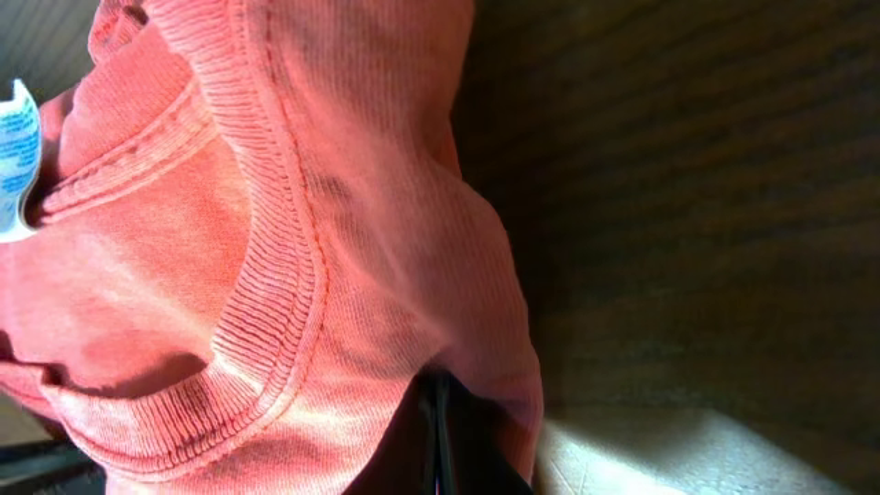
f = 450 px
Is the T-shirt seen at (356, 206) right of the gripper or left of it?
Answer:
left
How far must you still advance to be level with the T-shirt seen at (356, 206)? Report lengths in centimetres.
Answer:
approx. 1.6 centimetres
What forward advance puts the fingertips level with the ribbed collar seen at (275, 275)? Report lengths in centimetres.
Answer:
approx. 2.2 centimetres
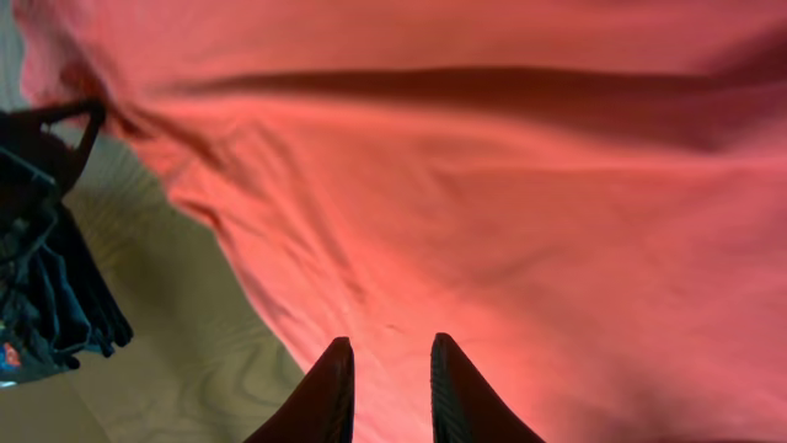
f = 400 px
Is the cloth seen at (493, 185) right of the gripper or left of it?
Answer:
right
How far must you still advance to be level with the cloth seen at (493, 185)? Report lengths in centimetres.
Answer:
approx. 13.6 centimetres
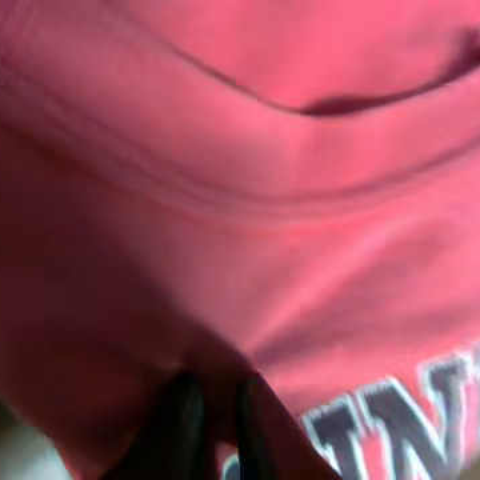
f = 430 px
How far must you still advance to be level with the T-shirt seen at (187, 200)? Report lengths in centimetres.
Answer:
approx. 2.9 centimetres
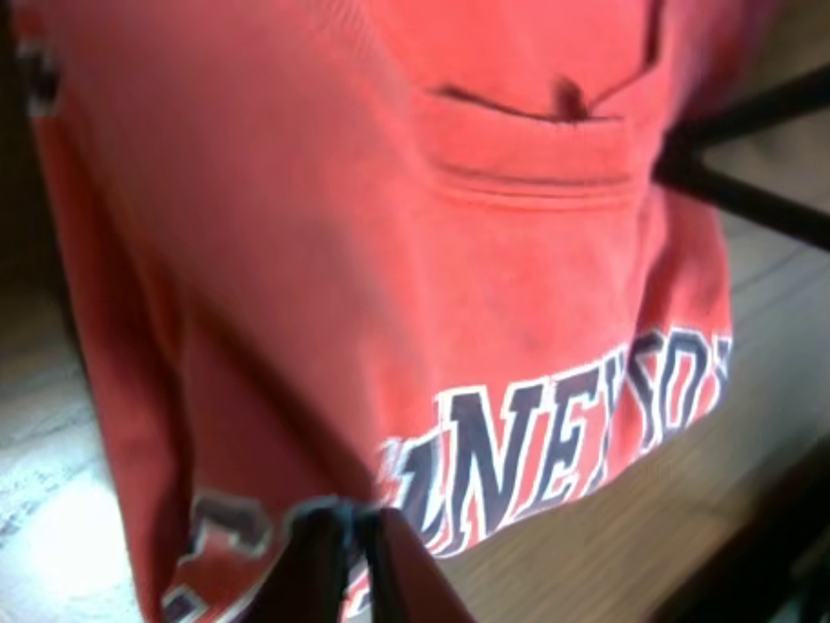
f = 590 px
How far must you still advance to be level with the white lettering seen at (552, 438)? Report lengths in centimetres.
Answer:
approx. 7.5 centimetres
